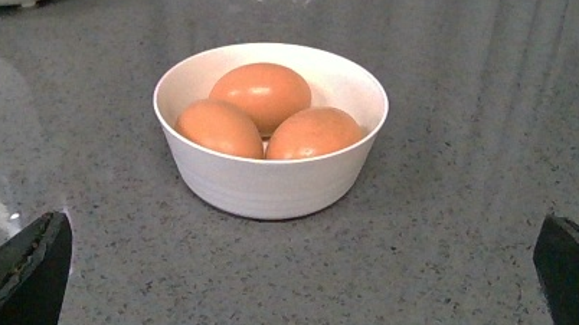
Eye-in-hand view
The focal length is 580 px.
What would a ruler say the egg located at (319, 131) is, lengthwise? Use m. Number only.
=> 0.044
